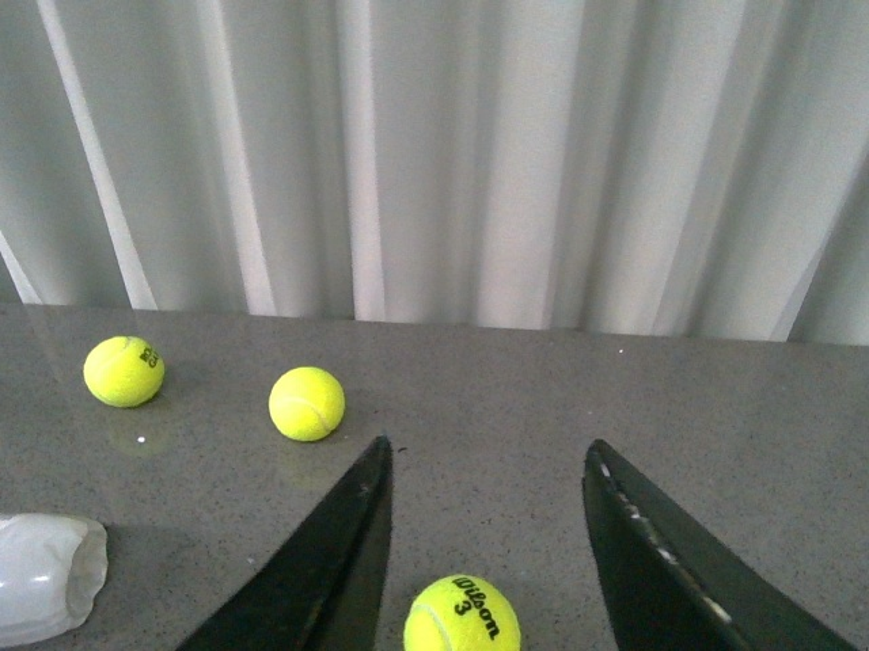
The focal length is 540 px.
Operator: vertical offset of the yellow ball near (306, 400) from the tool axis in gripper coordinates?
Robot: down: 21.9 cm
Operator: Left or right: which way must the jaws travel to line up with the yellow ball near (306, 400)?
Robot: left
